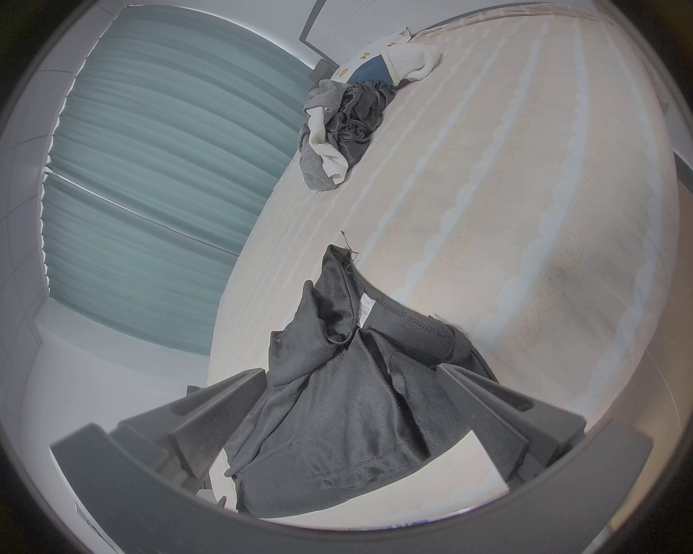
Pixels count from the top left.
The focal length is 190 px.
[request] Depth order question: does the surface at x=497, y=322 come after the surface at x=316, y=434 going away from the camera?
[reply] no
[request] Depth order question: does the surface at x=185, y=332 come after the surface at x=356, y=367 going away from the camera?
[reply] yes
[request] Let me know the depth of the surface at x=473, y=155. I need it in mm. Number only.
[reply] 142
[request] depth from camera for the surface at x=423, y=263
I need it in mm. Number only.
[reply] 155
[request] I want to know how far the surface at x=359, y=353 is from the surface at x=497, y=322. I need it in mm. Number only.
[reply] 111
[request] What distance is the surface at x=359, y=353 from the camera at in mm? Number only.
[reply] 158
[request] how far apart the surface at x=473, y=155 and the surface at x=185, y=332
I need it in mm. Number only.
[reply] 2701
